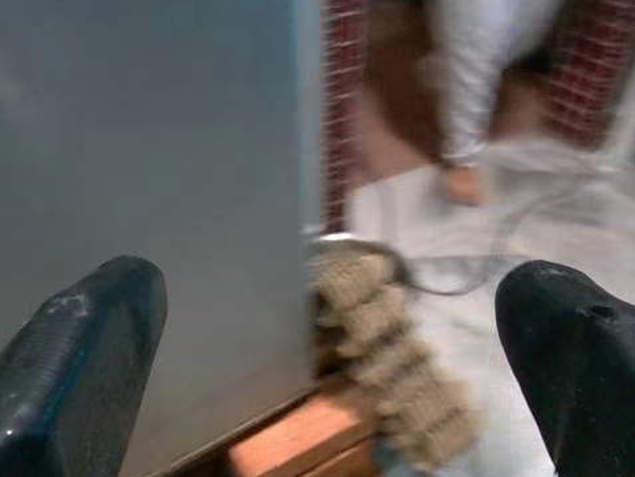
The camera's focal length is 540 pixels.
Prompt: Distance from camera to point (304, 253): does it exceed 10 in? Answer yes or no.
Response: Yes

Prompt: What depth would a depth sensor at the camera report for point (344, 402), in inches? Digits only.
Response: 29.0

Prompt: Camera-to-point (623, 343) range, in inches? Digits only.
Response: 2.7

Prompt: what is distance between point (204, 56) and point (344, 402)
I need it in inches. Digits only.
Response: 20.2

